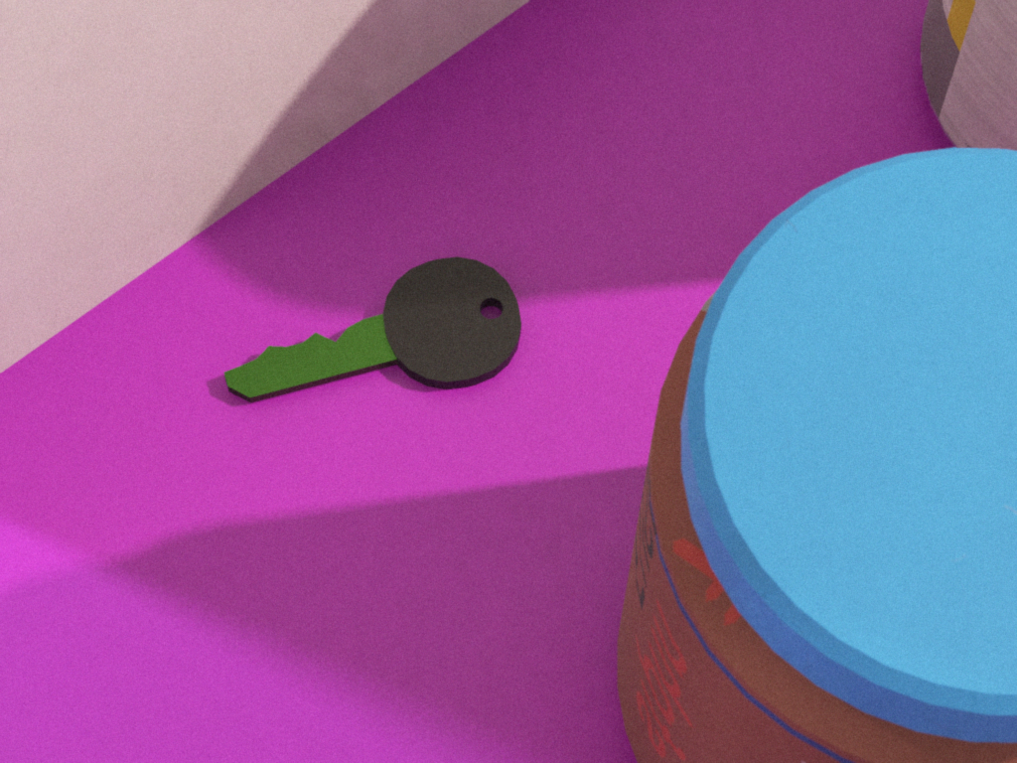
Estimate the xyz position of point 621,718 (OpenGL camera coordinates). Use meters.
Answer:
(0.018, -0.054, -0.447)

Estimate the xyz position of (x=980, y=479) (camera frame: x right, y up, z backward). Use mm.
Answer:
(59, -12, -349)

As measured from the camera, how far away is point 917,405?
0.353m

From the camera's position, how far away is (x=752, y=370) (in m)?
0.355

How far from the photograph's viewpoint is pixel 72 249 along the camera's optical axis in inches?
17.89

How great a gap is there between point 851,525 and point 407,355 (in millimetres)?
138

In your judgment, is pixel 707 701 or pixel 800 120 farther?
pixel 800 120

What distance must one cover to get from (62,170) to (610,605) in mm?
112

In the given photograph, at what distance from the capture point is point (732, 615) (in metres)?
0.359

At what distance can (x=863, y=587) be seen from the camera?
34.3cm

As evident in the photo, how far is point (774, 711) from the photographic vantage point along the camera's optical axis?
0.359 m

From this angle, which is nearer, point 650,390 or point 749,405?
point 749,405

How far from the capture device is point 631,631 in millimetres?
414

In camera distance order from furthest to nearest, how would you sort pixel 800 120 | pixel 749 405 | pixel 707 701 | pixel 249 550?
pixel 800 120 > pixel 249 550 > pixel 707 701 > pixel 749 405

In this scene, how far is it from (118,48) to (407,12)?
0.071 m

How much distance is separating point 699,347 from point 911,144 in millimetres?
147

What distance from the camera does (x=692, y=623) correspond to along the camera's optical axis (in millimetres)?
365

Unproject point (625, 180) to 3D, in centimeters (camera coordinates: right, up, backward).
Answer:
(2.0, 3.5, -48.8)

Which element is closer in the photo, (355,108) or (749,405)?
(749,405)

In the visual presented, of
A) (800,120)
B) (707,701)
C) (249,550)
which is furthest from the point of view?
(800,120)

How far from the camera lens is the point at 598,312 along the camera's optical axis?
477 mm

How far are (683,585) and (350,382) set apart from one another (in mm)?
121
